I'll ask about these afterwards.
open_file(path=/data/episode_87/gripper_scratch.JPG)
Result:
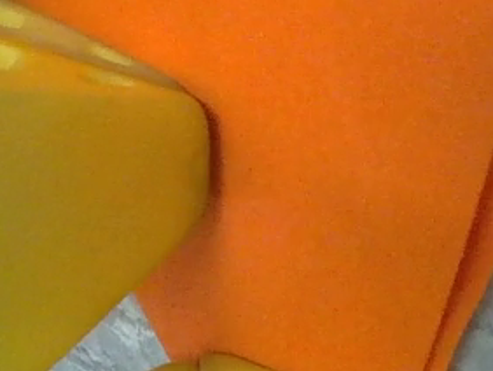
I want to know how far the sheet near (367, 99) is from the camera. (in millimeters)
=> 65
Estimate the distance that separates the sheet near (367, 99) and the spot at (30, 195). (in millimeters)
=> 32
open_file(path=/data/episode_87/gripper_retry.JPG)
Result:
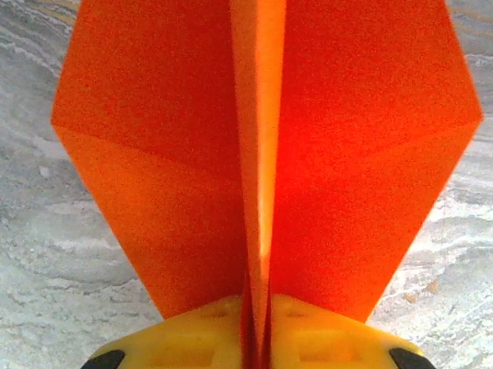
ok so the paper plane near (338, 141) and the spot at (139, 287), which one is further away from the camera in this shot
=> spot at (139, 287)
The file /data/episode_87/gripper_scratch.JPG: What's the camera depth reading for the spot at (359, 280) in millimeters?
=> 73
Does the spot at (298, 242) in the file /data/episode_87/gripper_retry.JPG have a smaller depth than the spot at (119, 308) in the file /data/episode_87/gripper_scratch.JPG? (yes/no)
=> Yes
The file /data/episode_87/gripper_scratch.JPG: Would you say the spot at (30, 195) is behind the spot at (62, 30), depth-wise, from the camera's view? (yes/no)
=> No
